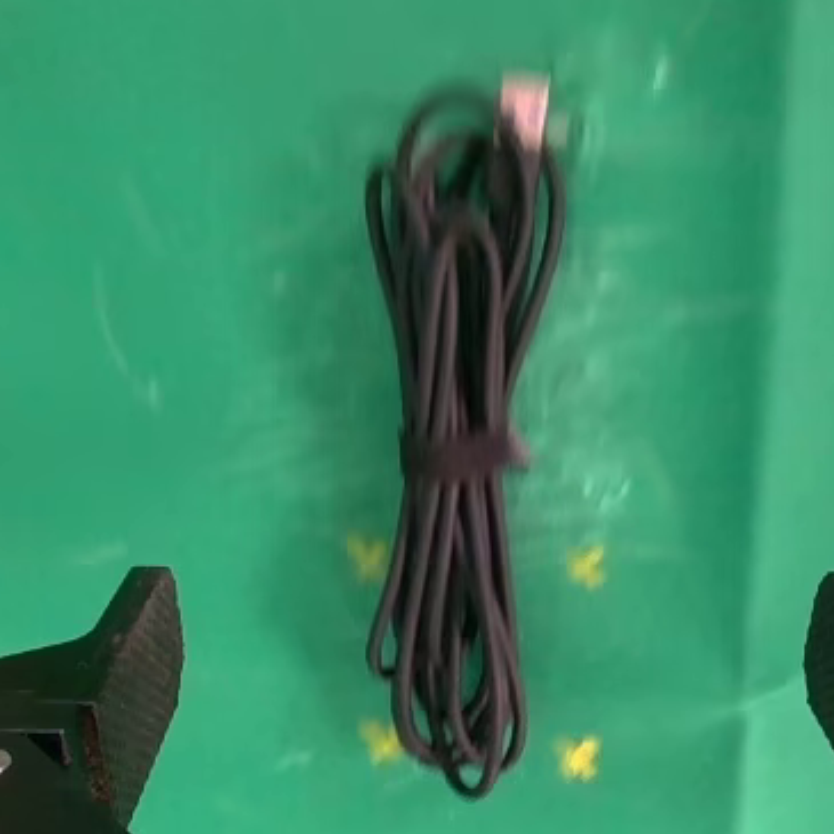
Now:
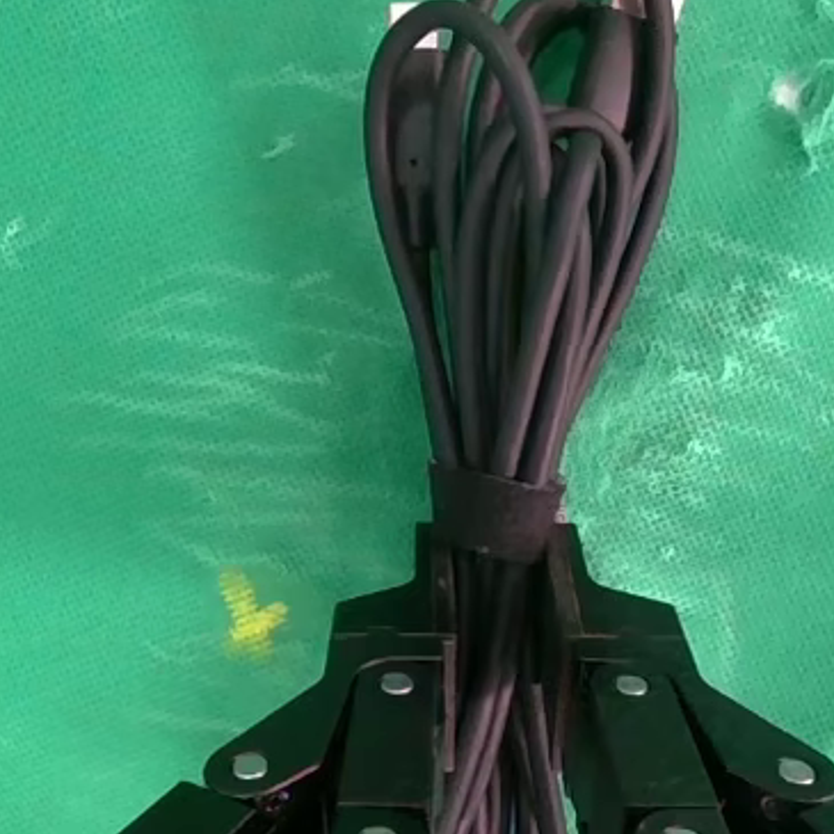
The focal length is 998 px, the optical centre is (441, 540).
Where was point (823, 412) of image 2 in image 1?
[667, 315]
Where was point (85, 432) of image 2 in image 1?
[232, 489]
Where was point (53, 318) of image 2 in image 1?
[191, 430]
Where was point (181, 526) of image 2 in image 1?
[305, 524]
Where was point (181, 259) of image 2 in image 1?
[246, 370]
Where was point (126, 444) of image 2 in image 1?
[257, 487]
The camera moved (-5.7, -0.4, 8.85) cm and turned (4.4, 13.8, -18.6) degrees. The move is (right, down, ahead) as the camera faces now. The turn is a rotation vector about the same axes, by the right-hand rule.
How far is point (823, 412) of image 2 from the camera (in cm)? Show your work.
Match in image 1: (667, 315)
Lens distortion: small
Corrected for the turn = (667, 315) rotated by (-4.4, -13.8, 18.6) degrees = (471, 441)
Shift in x = 471 − 823 = -352 px
Pixels from centre = 471 − 441 = 30 px
Depth = (focal length × move right − pixels from centre × move ahead) / shift = (998 × (-5.7) − 30 × 8.85) / (-352) = (-5688.6 − 265.5) / (-352) = -5954.1 / (-352) = 16.9 cm
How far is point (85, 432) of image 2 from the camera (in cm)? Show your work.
Match in image 1: (232, 489)
Lens distortion: small
Corrected for the turn = (232, 489) rotated by (-4.4, -13.8, 18.6) degrees = (-14, 454)
Shift in x = -14 − 85 = -99 px
Pixels from centre = -14 − 441 = -455 px
Depth = (focal length × move right − pixels from centre × move ahead) / shift = (998 × (-5.7) − (-455) × 8.85) / (-99) = (-5688.6 − (-4026.75)) / (-99) = -1661.85 / (-99) = 16.8 cm
